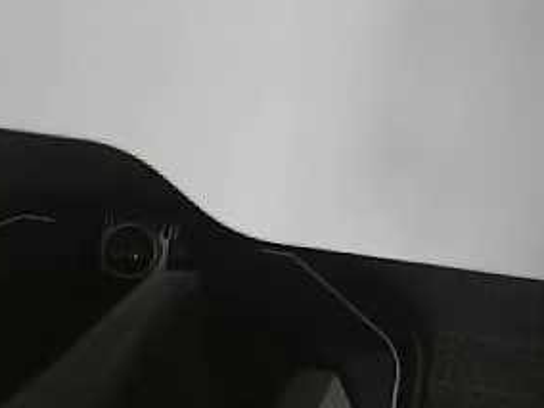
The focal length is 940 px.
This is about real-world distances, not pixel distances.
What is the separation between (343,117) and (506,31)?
5.8cm

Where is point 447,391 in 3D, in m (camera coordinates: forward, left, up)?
(1.087, -0.202, -0.218)

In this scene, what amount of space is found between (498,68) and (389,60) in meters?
0.034

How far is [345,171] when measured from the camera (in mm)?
297

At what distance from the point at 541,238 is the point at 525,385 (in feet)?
2.742

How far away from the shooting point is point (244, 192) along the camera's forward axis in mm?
303

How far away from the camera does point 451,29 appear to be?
0.287m

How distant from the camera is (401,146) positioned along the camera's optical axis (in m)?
0.293

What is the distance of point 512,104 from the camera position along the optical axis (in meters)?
0.286

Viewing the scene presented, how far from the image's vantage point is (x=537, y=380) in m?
1.069

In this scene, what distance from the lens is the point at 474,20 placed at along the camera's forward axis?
11.26 inches

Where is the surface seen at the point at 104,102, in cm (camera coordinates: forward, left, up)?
(30.9, 5.3, 3.3)

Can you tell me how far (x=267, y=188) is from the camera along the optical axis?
0.990 ft

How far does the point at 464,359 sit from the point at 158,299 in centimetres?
101.1

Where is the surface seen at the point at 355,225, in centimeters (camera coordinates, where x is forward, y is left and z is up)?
(29.7, -2.6, -0.7)

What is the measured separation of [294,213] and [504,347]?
0.829 meters

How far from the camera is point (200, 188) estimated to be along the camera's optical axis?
305 mm

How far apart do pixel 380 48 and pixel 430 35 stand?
0.053 feet
